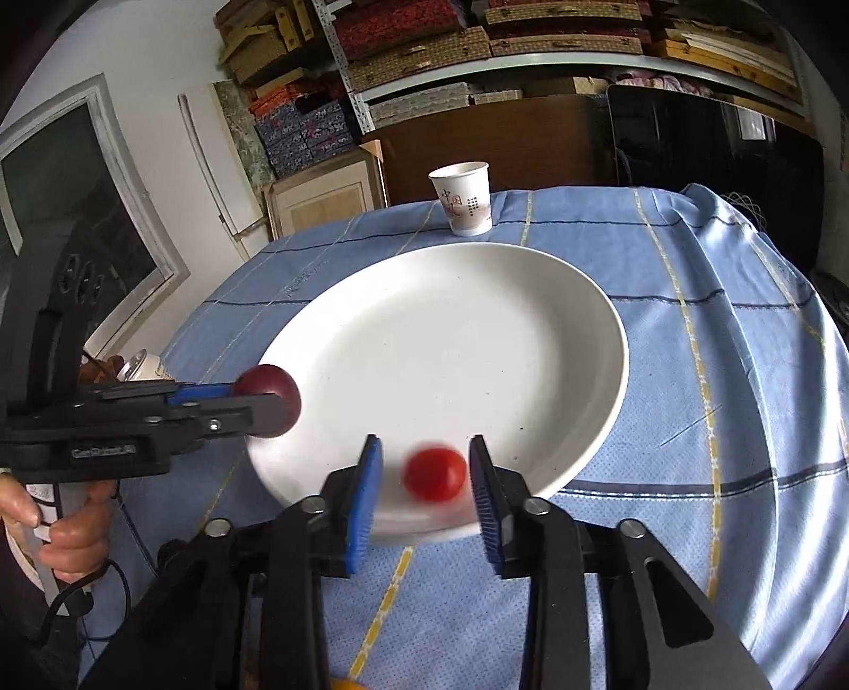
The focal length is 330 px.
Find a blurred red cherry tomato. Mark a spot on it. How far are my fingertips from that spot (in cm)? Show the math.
Where the fingertips would meet: pixel (429, 452), depth ≈ 12.9 cm
Blurred red cherry tomato: pixel (434, 474), depth ≈ 14.1 cm
Ahead = object depth − fingertip depth = 14.1 − 12.9 = 1.2 cm
Right of the fingertips ≈ 0.2 cm
Down from the fingertips ≈ 1.4 cm
Distance = √(ahead² + right² + down²) = √(1.2² + 0.2² + 1.4²) = 1.9 cm
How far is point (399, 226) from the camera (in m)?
0.468
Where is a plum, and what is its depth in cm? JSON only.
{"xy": [276, 379], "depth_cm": 14.6}
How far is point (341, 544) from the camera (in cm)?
6.4
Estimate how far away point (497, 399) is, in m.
0.193
